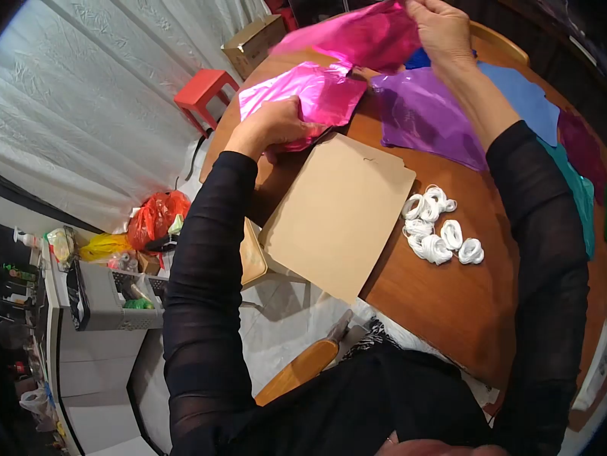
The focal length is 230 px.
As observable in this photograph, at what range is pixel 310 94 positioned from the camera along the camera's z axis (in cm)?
36.9

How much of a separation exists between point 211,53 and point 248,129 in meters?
1.483

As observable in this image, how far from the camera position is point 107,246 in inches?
43.17

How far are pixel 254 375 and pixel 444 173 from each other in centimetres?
123.4

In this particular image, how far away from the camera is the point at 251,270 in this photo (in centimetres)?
67.0

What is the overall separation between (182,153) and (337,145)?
1.489 meters

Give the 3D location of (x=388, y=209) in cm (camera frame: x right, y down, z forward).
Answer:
(9.9, -2.2, 25.8)

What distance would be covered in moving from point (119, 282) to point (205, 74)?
1302mm

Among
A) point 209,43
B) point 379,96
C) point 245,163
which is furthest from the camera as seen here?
point 209,43

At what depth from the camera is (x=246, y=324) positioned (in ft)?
3.708

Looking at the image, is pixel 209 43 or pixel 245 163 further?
pixel 209 43

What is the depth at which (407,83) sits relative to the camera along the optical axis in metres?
0.325

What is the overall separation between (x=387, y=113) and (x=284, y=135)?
173 mm

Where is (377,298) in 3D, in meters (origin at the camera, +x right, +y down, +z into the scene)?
(0.089, 0.085, 0.262)

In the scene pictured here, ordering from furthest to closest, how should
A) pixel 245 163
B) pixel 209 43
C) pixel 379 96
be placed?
pixel 209 43 > pixel 379 96 > pixel 245 163

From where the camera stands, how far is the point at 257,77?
432 mm

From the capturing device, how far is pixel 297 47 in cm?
26.0

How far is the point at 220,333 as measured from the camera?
231mm

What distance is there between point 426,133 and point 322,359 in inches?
17.12

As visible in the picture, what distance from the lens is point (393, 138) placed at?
0.994 feet

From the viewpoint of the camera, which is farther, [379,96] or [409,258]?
[379,96]

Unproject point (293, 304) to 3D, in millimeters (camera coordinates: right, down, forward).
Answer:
(-48, 372, 1098)
